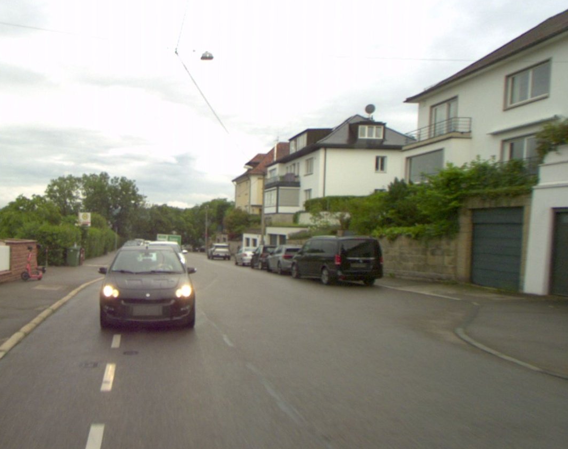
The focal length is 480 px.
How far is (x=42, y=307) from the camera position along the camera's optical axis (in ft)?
32.9

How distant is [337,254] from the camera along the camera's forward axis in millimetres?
19382

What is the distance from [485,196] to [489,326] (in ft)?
29.5

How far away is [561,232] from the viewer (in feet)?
54.8

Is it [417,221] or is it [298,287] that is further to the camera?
[417,221]

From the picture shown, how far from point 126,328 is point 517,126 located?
964 inches

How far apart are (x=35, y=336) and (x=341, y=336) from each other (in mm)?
5454

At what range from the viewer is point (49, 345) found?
22.5 ft

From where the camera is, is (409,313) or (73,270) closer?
(409,313)

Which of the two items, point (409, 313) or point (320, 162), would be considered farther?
point (320, 162)

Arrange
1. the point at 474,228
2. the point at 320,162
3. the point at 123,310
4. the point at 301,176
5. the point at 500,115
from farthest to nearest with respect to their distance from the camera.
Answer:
the point at 301,176 > the point at 320,162 > the point at 500,115 > the point at 474,228 > the point at 123,310

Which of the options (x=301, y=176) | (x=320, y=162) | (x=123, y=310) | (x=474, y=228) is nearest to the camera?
(x=123, y=310)

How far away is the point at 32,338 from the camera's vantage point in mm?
7348

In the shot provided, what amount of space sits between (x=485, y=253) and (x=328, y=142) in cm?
3240

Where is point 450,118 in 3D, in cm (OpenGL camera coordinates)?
(880, 606, -3280)

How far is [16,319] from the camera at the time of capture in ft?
27.9

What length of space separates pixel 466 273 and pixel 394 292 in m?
3.00

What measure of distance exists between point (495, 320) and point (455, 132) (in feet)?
73.3

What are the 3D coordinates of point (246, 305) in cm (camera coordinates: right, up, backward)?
(-110, -215, -1313)

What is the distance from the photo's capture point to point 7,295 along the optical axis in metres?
11.4

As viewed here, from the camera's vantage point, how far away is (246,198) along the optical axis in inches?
3066

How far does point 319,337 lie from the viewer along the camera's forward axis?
898cm

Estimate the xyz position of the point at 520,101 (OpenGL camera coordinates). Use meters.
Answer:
(10.47, 5.80, -28.20)
